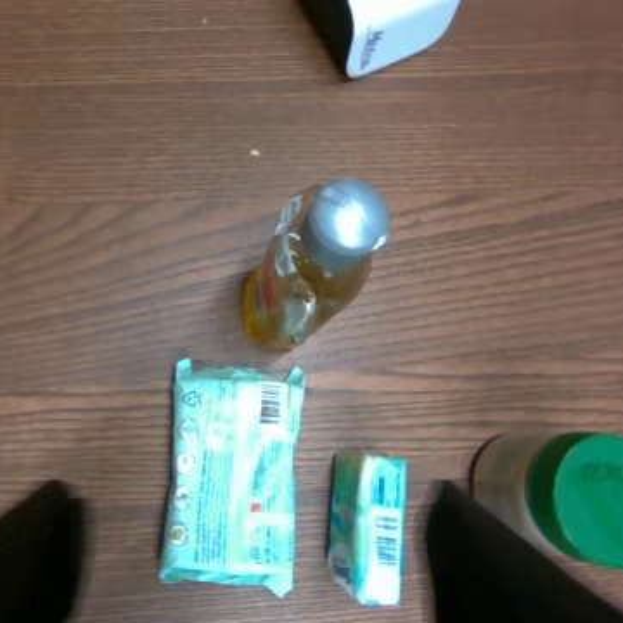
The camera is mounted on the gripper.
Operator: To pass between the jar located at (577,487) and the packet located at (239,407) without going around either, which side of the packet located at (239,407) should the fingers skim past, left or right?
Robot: right
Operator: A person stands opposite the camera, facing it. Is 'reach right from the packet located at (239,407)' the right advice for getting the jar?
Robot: no
